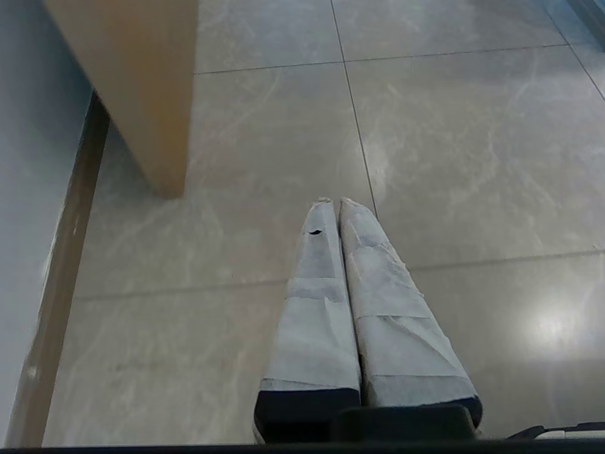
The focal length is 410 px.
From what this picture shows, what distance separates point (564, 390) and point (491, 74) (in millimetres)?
776

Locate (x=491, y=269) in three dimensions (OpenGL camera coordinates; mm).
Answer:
(358, -82, -779)

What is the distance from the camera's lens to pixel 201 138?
971 mm

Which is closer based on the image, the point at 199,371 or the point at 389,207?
the point at 199,371

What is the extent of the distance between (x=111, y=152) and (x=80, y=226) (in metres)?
0.214

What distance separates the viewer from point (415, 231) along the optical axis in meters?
0.826

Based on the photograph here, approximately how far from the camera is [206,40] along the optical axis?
116.5 cm

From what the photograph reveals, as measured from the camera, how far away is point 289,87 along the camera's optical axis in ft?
3.466

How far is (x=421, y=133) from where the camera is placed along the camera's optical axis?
0.962 m

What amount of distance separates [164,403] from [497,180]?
2.585 ft

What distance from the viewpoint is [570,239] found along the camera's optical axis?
0.808m

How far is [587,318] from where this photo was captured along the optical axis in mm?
724

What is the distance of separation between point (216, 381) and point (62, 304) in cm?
31.7

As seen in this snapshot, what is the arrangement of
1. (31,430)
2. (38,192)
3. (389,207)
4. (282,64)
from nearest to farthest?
(31,430), (38,192), (389,207), (282,64)

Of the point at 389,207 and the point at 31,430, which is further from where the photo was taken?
the point at 389,207

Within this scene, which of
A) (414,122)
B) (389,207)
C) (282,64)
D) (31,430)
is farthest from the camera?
(282,64)

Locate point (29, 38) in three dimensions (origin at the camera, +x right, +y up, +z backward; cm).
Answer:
(-49.6, 34.1, -74.0)

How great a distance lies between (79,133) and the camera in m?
0.888

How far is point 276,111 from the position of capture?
1.012 meters

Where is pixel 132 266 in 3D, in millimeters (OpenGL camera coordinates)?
(-333, -78, -798)

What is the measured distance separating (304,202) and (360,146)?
201mm

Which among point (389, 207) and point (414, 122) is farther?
point (414, 122)

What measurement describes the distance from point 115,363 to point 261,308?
0.269m
